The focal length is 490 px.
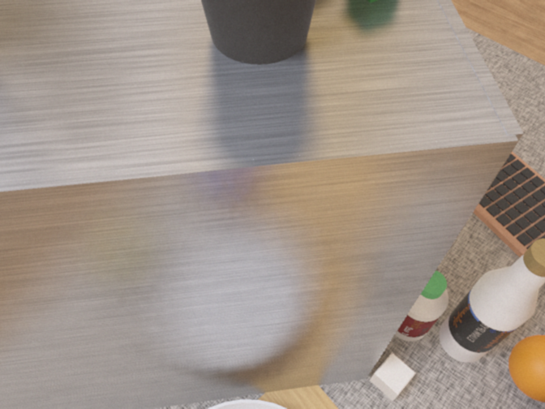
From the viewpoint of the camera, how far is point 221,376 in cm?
50.4

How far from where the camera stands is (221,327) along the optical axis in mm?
386

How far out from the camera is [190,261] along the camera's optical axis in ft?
0.951

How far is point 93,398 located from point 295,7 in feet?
1.463

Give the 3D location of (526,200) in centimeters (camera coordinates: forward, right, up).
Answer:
(72.3, 37.4, 0.5)

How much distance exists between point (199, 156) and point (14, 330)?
0.694ft

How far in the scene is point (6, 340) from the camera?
35.1 centimetres

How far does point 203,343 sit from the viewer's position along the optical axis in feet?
1.353

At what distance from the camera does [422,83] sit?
9.97 inches

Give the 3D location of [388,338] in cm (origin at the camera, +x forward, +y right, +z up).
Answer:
(47.1, 11.1, -12.8)

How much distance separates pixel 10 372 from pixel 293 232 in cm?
29.0

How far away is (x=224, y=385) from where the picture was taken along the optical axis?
532mm

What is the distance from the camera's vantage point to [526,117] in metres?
0.839

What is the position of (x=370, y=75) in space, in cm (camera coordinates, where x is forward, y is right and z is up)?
(25.6, 5.1, 6.7)

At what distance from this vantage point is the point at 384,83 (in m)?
0.253
